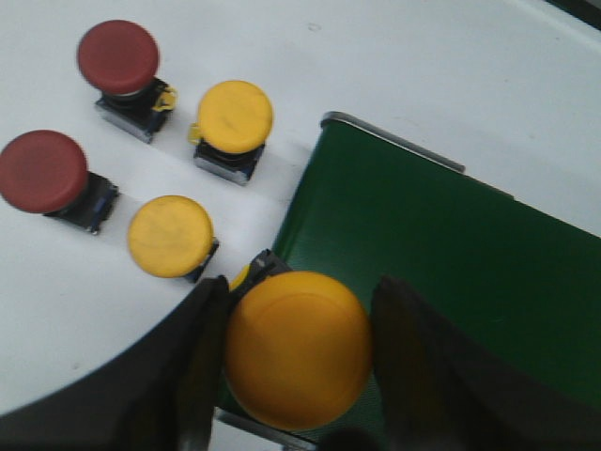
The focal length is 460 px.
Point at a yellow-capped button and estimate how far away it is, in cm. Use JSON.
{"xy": [170, 235], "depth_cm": 21.1}
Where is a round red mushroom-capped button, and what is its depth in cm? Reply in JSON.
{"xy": [42, 162], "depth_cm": 20.7}
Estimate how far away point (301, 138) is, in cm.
31.3
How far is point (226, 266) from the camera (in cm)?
28.6
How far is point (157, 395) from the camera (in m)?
0.070
